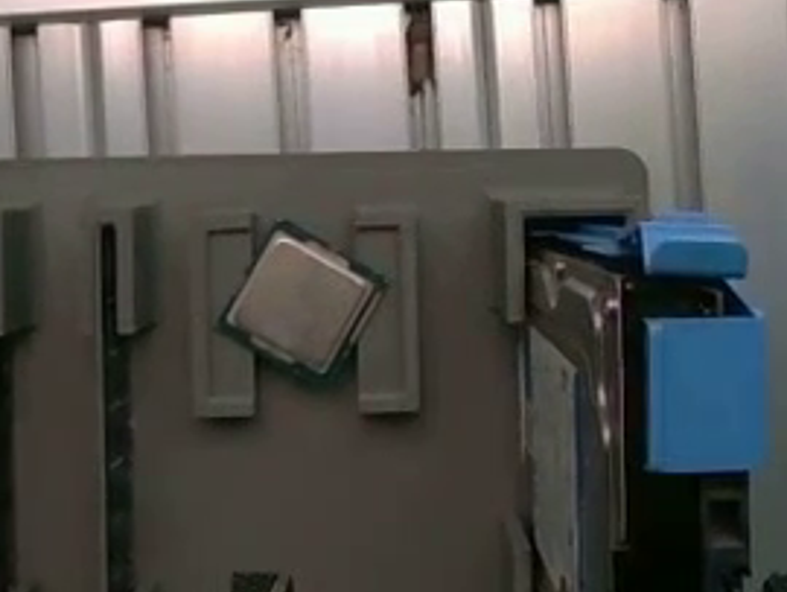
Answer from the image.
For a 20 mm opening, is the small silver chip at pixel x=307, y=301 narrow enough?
no
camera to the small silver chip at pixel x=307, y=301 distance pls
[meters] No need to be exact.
0.33
